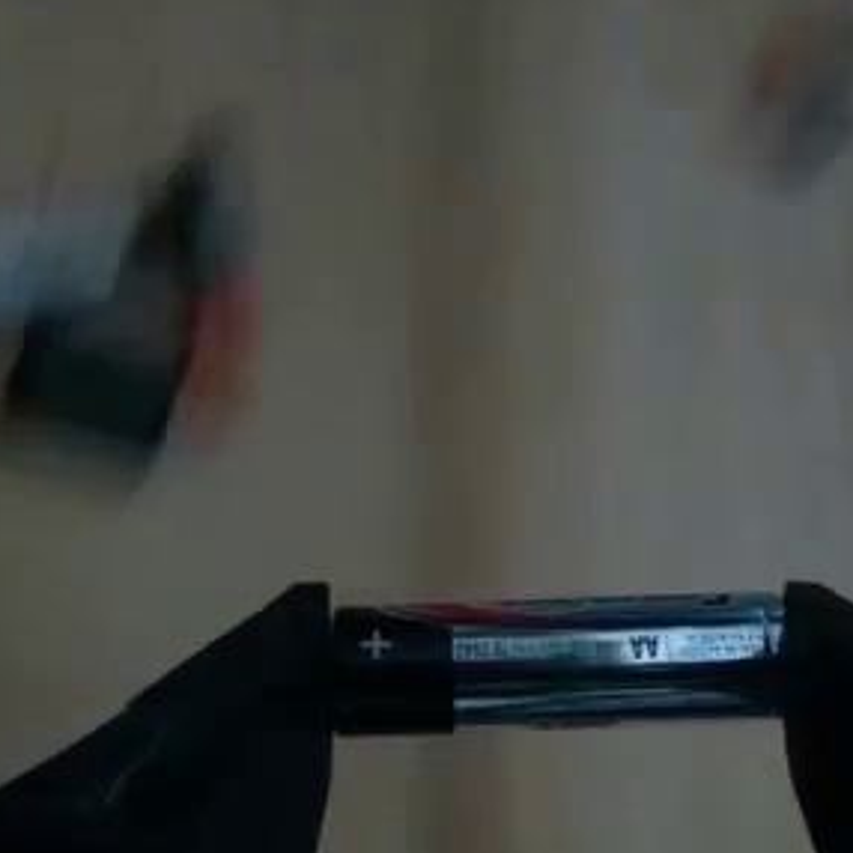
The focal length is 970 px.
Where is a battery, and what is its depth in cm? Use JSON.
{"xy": [550, 663], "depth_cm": 10.2}
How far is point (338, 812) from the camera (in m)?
0.230
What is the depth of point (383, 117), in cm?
27.3
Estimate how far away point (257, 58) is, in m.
0.255
